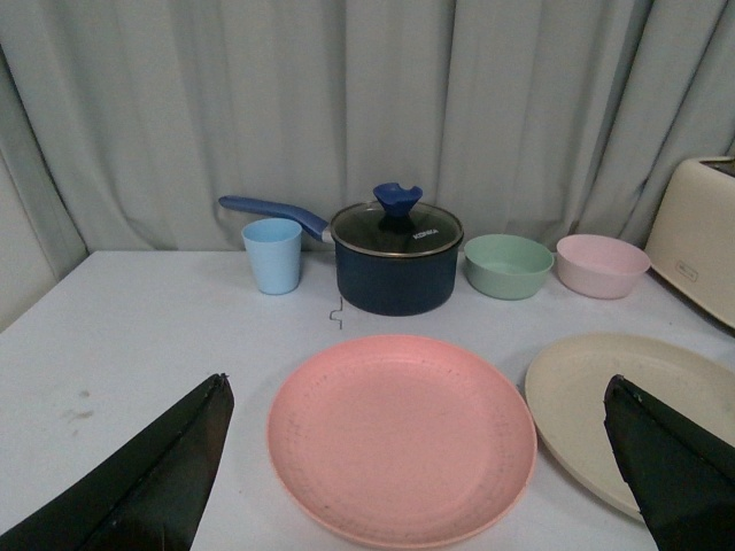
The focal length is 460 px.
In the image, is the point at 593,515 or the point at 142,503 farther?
the point at 593,515

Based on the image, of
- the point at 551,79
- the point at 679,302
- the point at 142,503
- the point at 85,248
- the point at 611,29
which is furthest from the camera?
the point at 85,248

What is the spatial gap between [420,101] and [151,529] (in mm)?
578

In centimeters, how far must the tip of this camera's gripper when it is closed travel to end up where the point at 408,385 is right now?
37.5

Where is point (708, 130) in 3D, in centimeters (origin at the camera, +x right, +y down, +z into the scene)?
(44.5, -19.8, 59.2)

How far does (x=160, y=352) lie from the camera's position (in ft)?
1.699

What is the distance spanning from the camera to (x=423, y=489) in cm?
36.5

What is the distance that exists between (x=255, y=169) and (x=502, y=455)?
46.6cm

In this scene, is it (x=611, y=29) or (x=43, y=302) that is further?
(x=43, y=302)

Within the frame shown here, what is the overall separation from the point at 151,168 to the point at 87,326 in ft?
0.735

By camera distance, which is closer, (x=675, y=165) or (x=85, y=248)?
(x=675, y=165)

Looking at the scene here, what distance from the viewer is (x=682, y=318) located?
0.578 metres

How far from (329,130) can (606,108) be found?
363 millimetres

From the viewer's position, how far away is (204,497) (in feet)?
0.292

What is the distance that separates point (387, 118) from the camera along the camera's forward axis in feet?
1.927

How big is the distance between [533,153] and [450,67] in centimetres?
16.7

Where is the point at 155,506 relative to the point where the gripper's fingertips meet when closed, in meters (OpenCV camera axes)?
(-0.042, 0.014, -0.030)

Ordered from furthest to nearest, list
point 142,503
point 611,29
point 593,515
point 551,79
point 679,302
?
point 679,302
point 551,79
point 611,29
point 593,515
point 142,503

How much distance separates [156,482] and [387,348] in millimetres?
426

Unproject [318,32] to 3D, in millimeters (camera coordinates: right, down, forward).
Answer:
(-57, -292, 532)

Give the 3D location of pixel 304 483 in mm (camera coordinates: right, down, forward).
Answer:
(-50, 161, 365)

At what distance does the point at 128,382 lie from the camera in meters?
0.475

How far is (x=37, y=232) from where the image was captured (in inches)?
23.96

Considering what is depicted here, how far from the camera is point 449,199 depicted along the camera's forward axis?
652 millimetres

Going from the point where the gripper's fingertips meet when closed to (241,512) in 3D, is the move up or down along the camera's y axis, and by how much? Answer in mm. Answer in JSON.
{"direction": "down", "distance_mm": 155}

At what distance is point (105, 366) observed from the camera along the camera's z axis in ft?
1.631

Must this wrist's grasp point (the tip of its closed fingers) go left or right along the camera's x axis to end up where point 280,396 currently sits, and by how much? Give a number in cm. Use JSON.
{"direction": "left", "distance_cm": 8.8}
